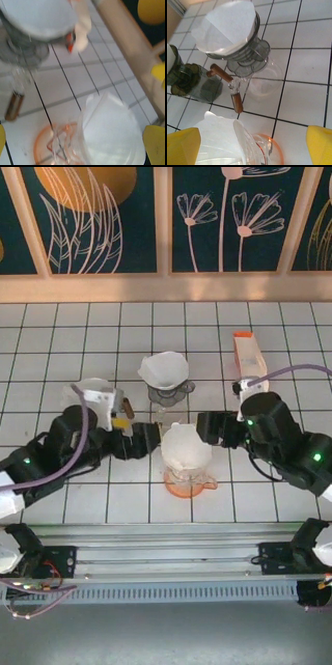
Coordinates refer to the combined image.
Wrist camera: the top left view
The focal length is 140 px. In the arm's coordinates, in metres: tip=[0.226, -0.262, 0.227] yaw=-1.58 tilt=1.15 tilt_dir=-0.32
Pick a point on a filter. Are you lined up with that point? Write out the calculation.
Filter: pixel (113, 132)
Going straight down, the gripper lands at: (3, 157)
Offset right in the picture: about 0.110 m
Offset up in the picture: about 0.026 m
Picture right, in the arm's axes = (cos(yaw), sin(yaw)) = (cos(-1.58), sin(-1.58)) = (-0.009, -1.000)
Picture up, in the arm's axes = (-sin(yaw), cos(yaw)) = (1.000, -0.009)
Move = offset right * picture right + offset up * picture up = 0.110 * (-0.009, -1.000) + 0.026 * (1.000, -0.009) = (0.025, -0.110) m
Goal = tip + move = (0.226, -0.262) + (0.025, -0.110) = (0.251, -0.372) m
Distance to move = sqrt(0.025^2 + (-0.110)^2) = 0.113 m
Lined up (within 0.02 m)? 0.113 >= 0.02, so no
